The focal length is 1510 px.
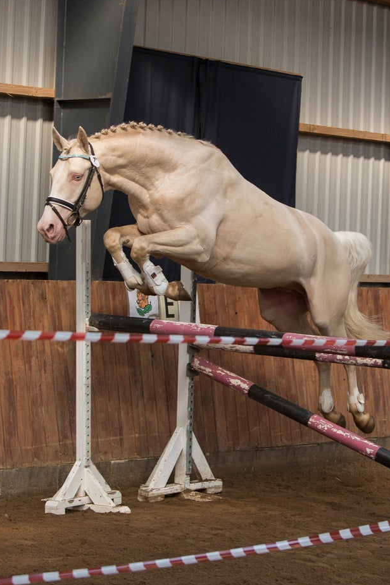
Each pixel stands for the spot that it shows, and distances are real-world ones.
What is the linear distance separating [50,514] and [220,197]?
251 centimetres

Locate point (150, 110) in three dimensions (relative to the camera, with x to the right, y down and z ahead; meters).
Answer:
(-0.47, -1.93, 16.02)

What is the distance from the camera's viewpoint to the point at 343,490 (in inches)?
482

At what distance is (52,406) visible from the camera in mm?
10835

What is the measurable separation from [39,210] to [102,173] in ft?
24.6

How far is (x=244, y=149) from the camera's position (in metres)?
17.4

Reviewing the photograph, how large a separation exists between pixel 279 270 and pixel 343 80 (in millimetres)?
10946

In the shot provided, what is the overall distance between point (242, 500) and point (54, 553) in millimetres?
3219

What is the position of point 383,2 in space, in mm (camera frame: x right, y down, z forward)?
(2502, -3860, 20068)

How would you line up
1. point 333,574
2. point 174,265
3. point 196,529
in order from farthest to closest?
point 174,265 → point 196,529 → point 333,574

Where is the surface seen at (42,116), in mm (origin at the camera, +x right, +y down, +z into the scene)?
(-1582, -1835, 15690)

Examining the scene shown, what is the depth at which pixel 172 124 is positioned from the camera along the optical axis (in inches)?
644

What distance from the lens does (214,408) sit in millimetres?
12616

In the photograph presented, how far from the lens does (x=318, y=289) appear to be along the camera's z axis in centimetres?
1007

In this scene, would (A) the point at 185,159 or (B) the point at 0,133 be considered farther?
(B) the point at 0,133

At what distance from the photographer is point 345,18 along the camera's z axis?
64.7 ft

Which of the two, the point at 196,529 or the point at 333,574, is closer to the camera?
the point at 333,574

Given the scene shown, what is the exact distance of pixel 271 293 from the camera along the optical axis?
11.0m

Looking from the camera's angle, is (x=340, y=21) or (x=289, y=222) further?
(x=340, y=21)

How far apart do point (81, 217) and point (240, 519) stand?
2.57 metres

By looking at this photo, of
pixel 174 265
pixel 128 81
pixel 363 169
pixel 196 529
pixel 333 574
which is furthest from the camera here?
pixel 363 169

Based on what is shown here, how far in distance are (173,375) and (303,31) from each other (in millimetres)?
8099

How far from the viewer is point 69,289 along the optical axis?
11.2m
